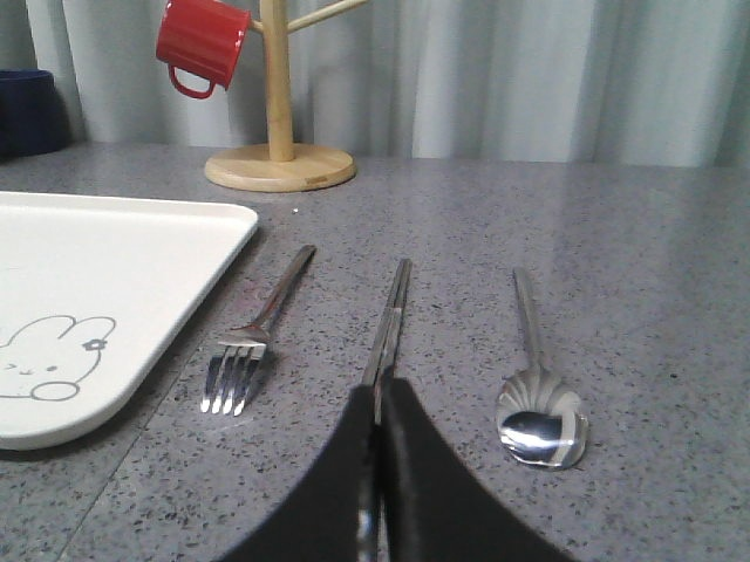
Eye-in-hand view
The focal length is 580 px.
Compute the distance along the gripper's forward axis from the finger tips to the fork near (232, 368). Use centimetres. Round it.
I'd say 14 cm.
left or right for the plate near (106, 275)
left
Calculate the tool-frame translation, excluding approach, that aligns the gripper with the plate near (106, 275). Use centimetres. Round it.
Shift 17 cm left and 6 cm down.
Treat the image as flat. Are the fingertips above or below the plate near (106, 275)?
The fingertips appear below the plate near (106, 275) in the image.
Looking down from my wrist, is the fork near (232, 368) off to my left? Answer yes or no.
yes
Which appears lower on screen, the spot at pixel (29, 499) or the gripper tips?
In the camera image, the spot at pixel (29, 499) appears lower than the gripper tips.
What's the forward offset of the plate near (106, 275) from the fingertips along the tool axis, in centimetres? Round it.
Close to 24 cm.
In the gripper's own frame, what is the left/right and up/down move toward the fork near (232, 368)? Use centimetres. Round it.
It's 7 cm left and 7 cm down.
